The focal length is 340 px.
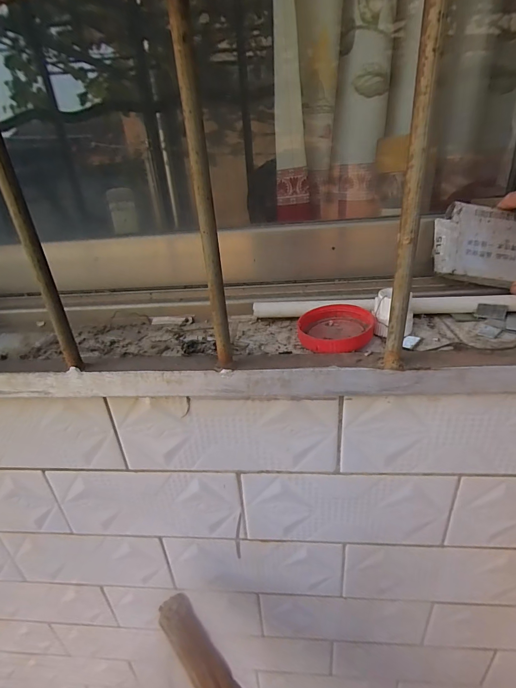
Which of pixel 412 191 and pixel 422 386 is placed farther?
pixel 422 386

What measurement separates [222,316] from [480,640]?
515mm

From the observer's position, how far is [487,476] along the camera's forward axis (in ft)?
1.00

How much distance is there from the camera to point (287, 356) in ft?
0.95

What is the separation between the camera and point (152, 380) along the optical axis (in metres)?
0.28

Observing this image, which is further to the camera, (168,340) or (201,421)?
(168,340)

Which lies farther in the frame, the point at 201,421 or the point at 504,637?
the point at 504,637

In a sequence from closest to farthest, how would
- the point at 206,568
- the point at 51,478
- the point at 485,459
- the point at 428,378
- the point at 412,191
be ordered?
the point at 412,191, the point at 428,378, the point at 485,459, the point at 51,478, the point at 206,568

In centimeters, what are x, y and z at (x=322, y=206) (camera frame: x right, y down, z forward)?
(9.4, -19.9, 49.4)

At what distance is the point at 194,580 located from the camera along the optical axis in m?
0.40

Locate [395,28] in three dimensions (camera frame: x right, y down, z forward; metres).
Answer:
(0.157, -0.361, 0.391)

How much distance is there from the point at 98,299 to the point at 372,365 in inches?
12.40

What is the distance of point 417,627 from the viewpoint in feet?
1.38

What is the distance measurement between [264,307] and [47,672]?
724 mm

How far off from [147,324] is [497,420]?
0.34 m

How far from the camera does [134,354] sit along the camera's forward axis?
0.32 meters

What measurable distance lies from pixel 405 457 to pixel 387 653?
0.35m

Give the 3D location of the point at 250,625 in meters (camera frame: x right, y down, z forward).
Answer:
(-0.010, 0.368, 0.446)

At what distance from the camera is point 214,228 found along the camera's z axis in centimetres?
22.9

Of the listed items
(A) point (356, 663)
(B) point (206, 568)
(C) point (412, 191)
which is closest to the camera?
(C) point (412, 191)

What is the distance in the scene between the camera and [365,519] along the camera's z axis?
13.49 inches

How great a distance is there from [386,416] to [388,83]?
40.1cm

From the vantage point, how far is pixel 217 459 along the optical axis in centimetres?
32.4
